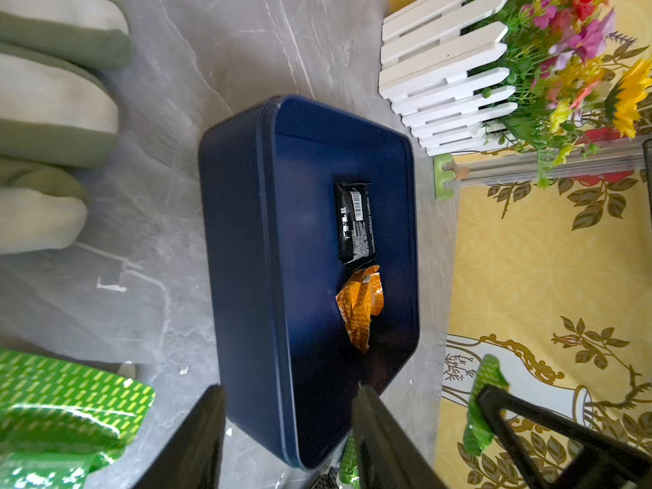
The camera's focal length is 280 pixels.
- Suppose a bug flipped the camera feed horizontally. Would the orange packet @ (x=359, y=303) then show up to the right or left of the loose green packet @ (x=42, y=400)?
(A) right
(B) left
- B
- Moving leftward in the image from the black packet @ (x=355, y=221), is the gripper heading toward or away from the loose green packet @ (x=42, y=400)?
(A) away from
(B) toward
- B
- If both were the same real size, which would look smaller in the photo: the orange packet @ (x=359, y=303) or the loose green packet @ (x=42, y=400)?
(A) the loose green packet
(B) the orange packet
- B
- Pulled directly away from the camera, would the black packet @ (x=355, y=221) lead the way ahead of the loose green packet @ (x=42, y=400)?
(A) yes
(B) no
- A
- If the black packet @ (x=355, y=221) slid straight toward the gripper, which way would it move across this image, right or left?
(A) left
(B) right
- A
